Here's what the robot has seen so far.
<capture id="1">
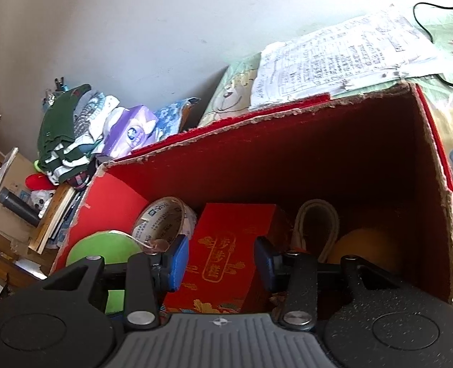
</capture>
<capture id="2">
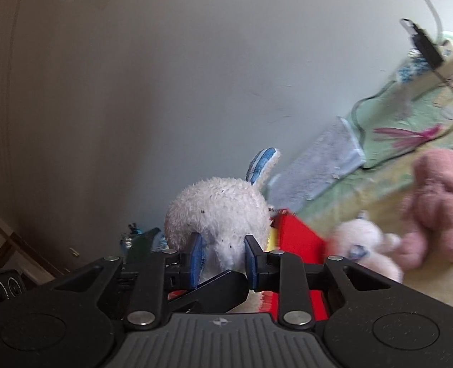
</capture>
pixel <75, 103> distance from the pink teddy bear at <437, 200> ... 1087mm
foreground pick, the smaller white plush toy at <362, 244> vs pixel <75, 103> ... the smaller white plush toy at <362, 244>
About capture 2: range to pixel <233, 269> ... 126mm
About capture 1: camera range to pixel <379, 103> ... 125mm
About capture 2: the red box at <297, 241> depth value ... 330mm
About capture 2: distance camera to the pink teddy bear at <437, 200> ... 230mm
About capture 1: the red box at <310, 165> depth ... 185mm
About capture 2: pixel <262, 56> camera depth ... 618mm
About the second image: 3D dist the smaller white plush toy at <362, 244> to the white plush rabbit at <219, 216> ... 227mm
